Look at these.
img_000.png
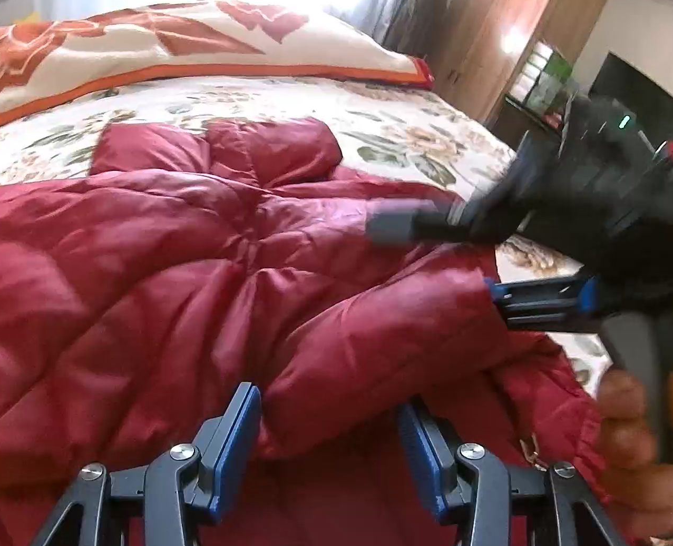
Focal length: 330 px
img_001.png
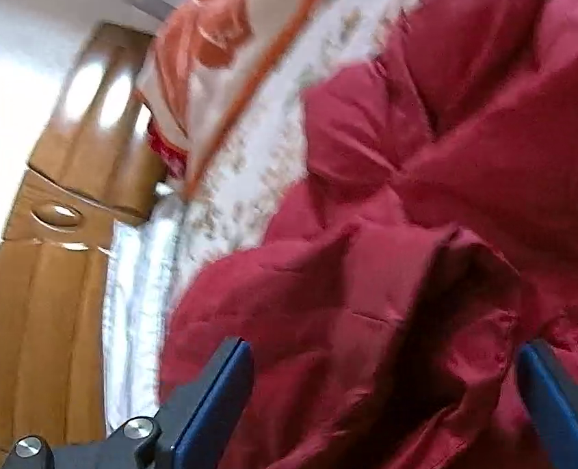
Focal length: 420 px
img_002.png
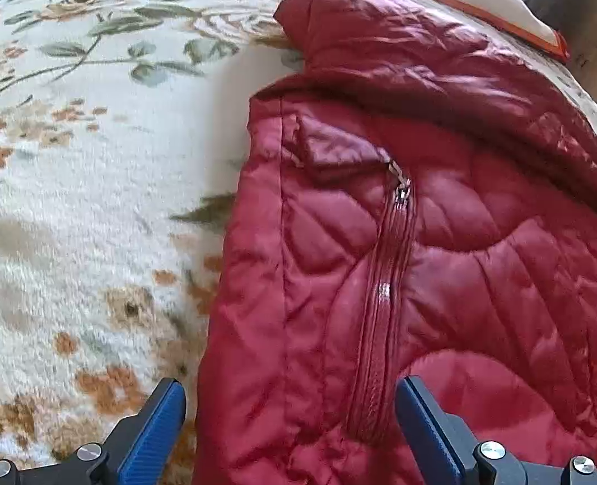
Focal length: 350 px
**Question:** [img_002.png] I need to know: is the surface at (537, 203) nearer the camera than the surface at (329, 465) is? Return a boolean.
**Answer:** false

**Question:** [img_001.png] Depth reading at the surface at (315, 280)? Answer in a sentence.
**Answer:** The z-distance from the camera to the surface at (315, 280) is 13.8 centimeters.

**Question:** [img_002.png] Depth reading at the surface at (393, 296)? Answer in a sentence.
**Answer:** The camera's distance to the surface at (393, 296) comes out to 14.4 centimeters.

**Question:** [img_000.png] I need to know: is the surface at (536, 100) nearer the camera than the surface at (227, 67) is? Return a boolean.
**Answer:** false

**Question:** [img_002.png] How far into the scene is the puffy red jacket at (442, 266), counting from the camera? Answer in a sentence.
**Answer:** From the lens, the puffy red jacket at (442, 266) is about 16.0 centimeters away.

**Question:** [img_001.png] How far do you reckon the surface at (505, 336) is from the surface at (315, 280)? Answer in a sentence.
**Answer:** A straight line from the surface at (505, 336) to the surface at (315, 280) would be 6.3 centimeters long.

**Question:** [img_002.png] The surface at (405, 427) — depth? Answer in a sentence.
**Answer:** From the lens, the surface at (405, 427) is about 9.6 centimeters away.

